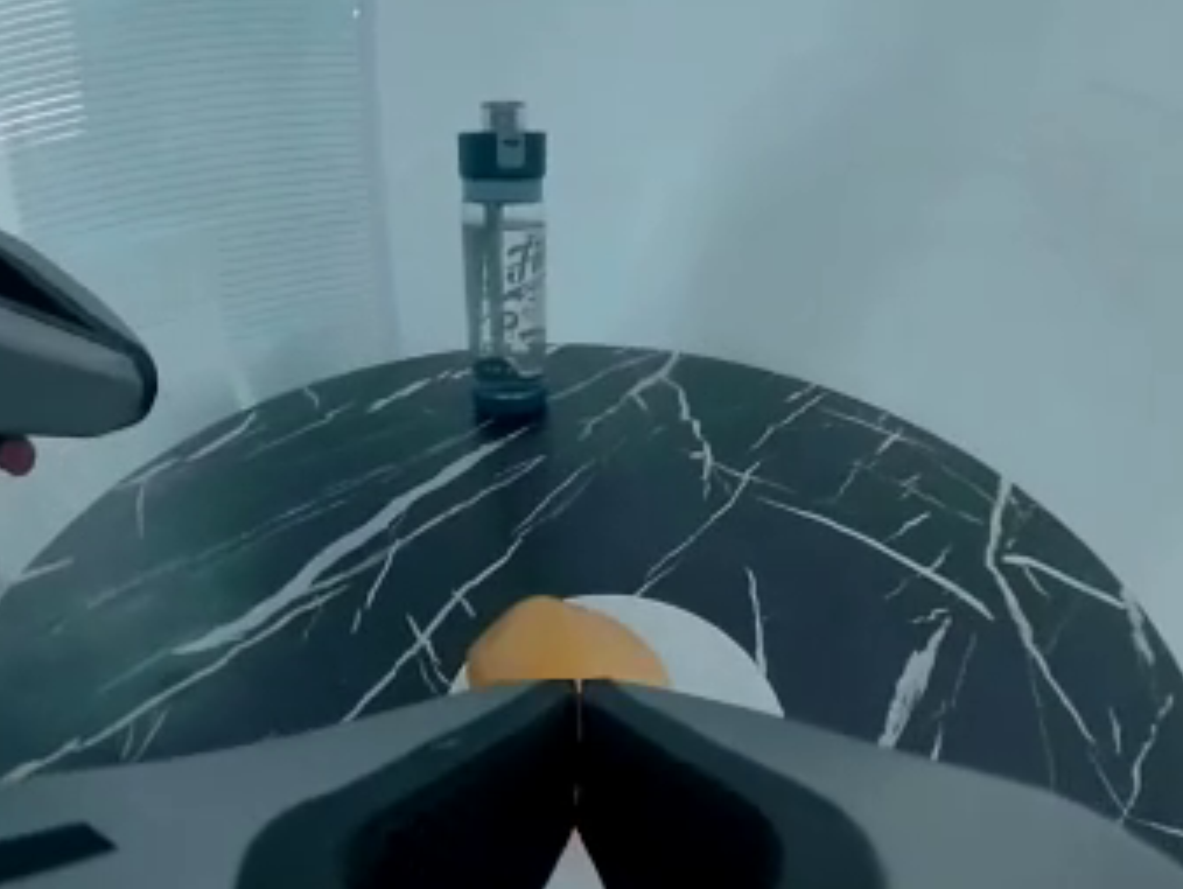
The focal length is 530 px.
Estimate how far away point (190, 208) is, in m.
0.76
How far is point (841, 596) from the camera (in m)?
0.30
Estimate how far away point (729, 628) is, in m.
0.28
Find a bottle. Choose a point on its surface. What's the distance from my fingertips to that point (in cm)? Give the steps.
Where the fingertips would meet: pixel (558, 668), depth ≈ 10.7 cm
Bottle: pixel (502, 162), depth ≈ 37.1 cm
Ahead = object depth - fingertip depth = 37.1 - 10.7 = 26.4 cm
Right of the fingertips ≈ -5.9 cm
Down from the fingertips ≈ -24.6 cm
Distance = √(ahead² + right² + down²) = √(26.4² + (-5.9)² + (-24.6)²) = 36.6 cm
